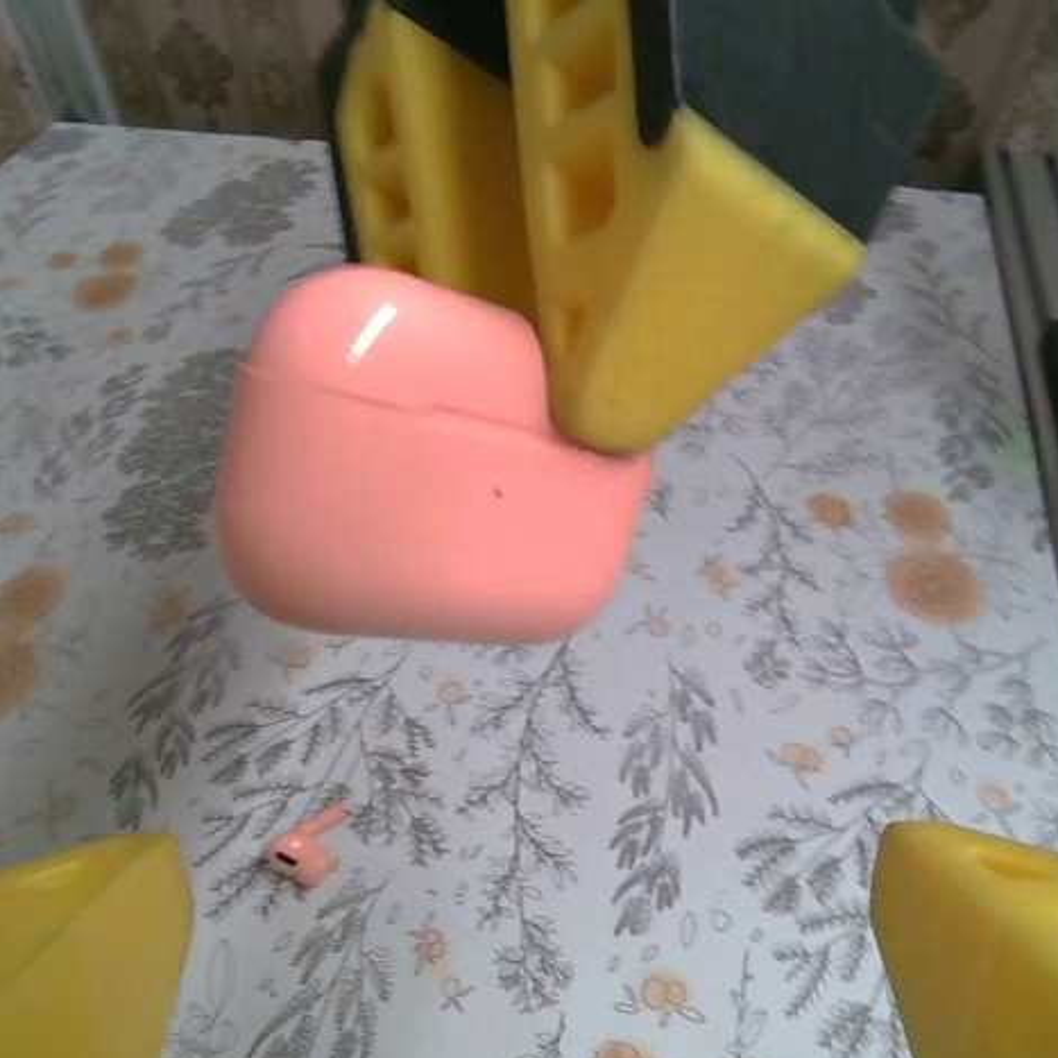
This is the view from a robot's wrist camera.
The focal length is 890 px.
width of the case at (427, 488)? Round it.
My estimate is 5 cm.
